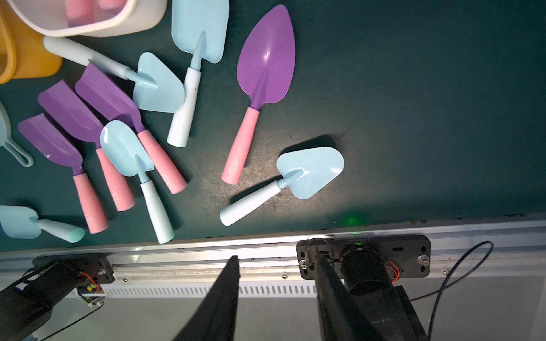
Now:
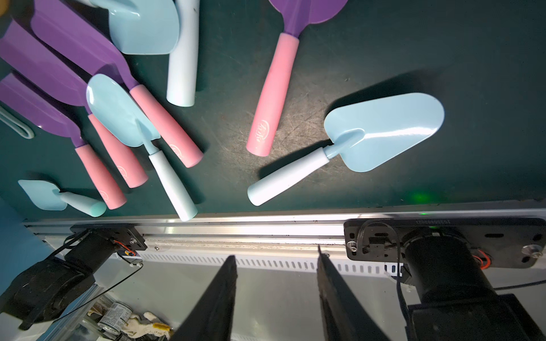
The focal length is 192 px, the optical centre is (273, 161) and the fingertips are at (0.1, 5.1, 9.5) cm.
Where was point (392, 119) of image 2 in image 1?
[317, 162]
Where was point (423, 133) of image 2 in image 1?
[334, 173]
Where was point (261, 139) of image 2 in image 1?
[232, 172]
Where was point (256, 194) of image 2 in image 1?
[226, 216]
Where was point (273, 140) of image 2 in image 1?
[242, 174]
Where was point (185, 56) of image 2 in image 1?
[185, 114]
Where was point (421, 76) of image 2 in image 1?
[333, 137]
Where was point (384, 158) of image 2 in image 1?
[316, 189]
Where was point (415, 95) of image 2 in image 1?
[327, 148]
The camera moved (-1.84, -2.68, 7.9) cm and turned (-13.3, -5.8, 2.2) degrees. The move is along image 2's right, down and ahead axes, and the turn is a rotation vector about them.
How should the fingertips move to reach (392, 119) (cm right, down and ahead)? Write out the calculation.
Match in image 1: (317, 162)
Lens distortion: small
Without the rotation = (317, 162) rotated by (13.3, 5.8, -2.2) degrees = (339, 114)
Disparity in x = 339 - 392 = -53 px
Pixels from centre = 339 - 273 = 66 px
Depth = (focal length × move right - pixels from centre × move ahead) / disparity = (192 × (-1.84) - 66 × 7.9) / (-53) = (-353.28 - 521.4) / (-53) = -874.68 / (-53) = 16.5 cm
Right of the camera ≈ 10.3 cm
Down from the camera ≈ -3.4 cm
Offset = (right, down, depth) - fingertips = (10.3, -3.4, 16.5) - (0.1, 5.1, 9.5) = (10.2, -8.5, 7.0) cm
Between the fingers? no
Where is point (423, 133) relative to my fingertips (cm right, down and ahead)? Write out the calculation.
Match in image 1: (334, 173)
Lens distortion: small
Without the rotation = (334, 173) rotated by (13.3, 5.8, -2.2) degrees = (357, 125)
Disparity in x = 357 - 423 = -66 px
Pixels from centre = 357 - 273 = 84 px
Depth = (focal length × move right - pixels from centre × move ahead) / disparity = (192 × (-1.84) - 84 × 7.9) / (-66) = (-353.28 - 663.6) / (-66) = -1016.88 / (-66) = 15.4 cm
Right of the camera ≈ 12.1 cm
Down from the camera ≈ -2.1 cm
Offset = (right, down, depth) - fingertips = (12.1, -2.1, 15.4) - (0.1, 5.1, 9.5) = (12.0, -7.2, 5.9) cm
Between the fingers? no
